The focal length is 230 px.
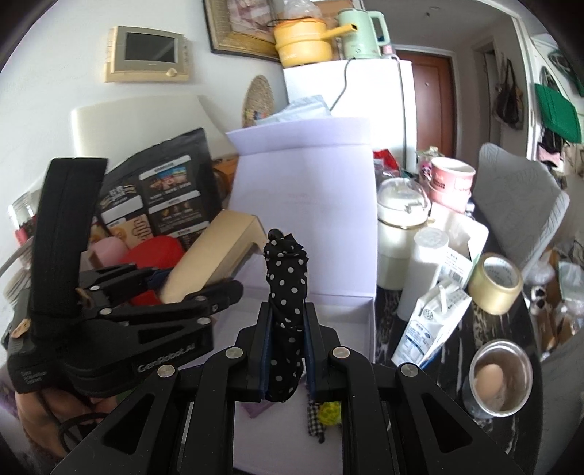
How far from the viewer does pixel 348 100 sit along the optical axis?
0.68 m

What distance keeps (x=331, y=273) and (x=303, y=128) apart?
0.21 meters

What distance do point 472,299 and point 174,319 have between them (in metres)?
0.41

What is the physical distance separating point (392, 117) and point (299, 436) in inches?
36.58

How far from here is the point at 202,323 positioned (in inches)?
4.26

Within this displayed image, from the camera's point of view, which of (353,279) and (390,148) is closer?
(353,279)

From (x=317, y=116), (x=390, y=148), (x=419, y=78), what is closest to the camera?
(x=317, y=116)

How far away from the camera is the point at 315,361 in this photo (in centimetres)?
7.0

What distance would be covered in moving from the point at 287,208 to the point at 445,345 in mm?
298

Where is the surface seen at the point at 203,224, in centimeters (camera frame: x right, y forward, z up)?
(-12.5, 31.8, 3.7)

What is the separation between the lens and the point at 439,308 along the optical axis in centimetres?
15.5

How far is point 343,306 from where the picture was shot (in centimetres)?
27.7

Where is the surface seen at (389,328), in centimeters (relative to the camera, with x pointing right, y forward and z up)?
(14.2, 27.7, -11.0)

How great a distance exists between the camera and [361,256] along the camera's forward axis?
0.881ft

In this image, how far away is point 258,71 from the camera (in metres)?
0.69

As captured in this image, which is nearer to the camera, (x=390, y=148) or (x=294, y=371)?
(x=294, y=371)

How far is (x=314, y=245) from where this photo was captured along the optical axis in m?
0.29
